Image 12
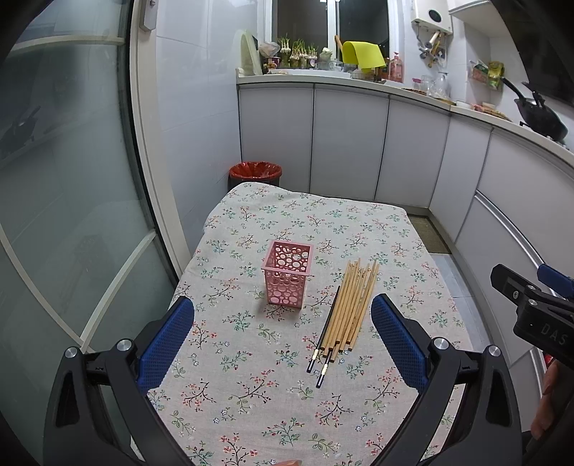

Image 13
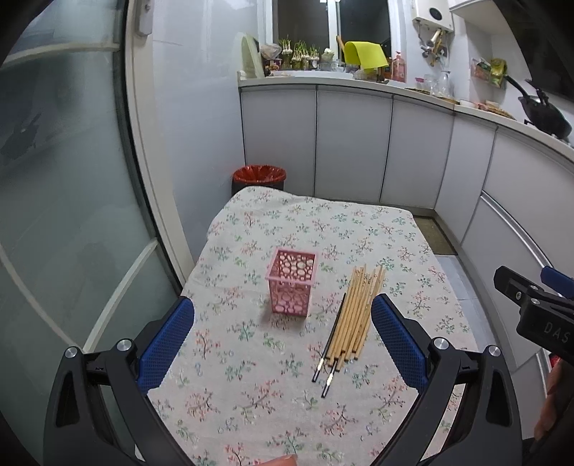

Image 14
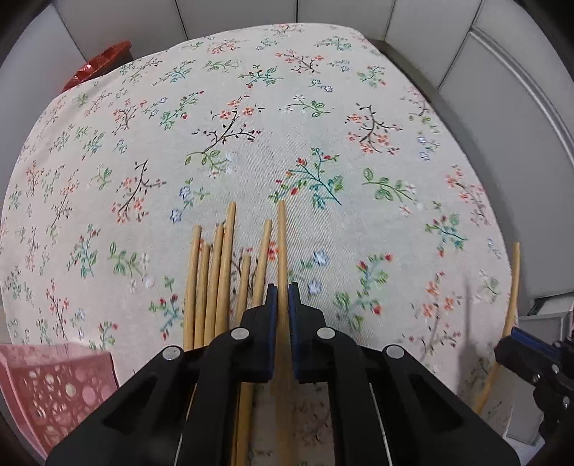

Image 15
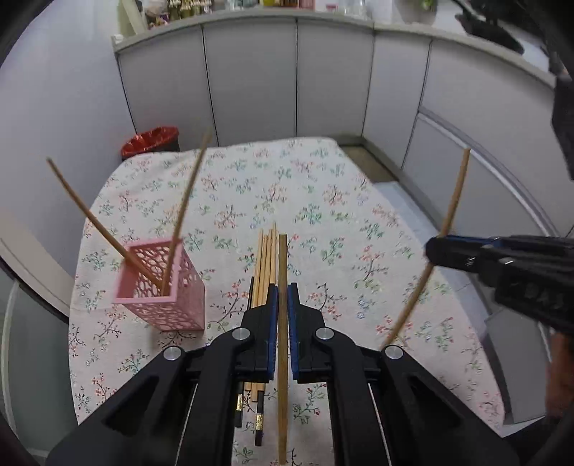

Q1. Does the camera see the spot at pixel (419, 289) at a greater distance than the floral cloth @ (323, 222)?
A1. No

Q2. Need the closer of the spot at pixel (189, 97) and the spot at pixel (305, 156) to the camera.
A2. The spot at pixel (305, 156)

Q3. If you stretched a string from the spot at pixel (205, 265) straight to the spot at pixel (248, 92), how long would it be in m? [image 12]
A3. 0.953 m

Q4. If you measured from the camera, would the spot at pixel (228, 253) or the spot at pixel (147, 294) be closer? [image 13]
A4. The spot at pixel (147, 294)

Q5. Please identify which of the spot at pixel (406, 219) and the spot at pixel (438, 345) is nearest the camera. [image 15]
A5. The spot at pixel (438, 345)

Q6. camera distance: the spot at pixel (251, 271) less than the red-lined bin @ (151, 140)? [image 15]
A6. Yes

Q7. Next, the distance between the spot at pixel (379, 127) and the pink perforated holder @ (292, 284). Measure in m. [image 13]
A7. 1.019 m

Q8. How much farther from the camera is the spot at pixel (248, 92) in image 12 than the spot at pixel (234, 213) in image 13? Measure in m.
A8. 0.336 m

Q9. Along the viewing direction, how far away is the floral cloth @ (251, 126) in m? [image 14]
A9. 0.156 m

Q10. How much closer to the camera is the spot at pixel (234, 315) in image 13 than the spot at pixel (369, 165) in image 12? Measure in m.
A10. 0.728 m

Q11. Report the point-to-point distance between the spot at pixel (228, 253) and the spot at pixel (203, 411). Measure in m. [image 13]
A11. 0.361 m

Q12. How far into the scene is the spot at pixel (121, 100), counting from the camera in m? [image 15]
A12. 0.617 m

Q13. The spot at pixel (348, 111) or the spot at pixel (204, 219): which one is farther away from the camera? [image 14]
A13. The spot at pixel (348, 111)

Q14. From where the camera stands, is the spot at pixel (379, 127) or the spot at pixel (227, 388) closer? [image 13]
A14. The spot at pixel (227, 388)

